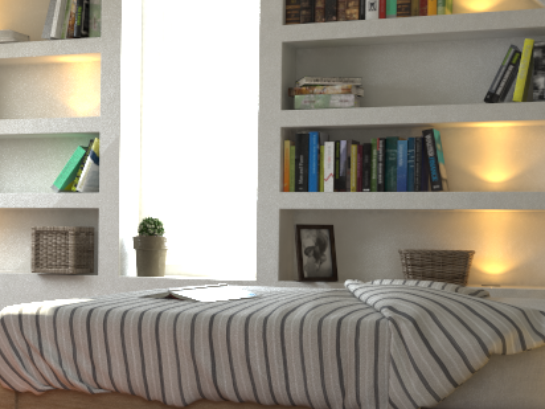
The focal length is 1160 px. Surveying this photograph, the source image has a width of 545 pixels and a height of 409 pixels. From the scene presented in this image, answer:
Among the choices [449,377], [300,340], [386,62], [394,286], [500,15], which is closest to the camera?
[449,377]

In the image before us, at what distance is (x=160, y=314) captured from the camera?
9.08 ft

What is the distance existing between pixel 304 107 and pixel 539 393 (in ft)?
7.43

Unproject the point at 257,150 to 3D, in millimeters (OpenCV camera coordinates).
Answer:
(-69, -228, 4978)

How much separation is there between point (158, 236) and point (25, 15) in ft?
4.07

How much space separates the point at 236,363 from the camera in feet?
8.79

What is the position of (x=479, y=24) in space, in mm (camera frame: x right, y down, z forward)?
(744, -652, 4410)

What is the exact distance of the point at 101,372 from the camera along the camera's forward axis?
9.13 feet

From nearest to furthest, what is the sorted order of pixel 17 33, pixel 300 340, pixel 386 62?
pixel 300 340, pixel 386 62, pixel 17 33

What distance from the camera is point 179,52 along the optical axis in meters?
5.16

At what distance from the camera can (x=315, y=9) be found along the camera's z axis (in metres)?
4.63

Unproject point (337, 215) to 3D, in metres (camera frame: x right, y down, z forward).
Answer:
(0.26, 0.04, 4.76)

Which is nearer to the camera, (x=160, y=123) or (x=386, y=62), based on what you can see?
(x=386, y=62)

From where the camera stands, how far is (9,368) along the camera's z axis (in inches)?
113

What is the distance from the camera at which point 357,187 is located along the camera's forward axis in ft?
15.0

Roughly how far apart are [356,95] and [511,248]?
32.6 inches

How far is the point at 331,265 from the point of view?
4.59 m

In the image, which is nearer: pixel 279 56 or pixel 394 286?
pixel 394 286

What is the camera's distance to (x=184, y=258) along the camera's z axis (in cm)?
505

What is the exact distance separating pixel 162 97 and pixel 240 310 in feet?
7.98

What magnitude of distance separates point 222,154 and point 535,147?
1.31 m

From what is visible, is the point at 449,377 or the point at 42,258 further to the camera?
the point at 42,258

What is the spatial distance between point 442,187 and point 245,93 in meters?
1.04
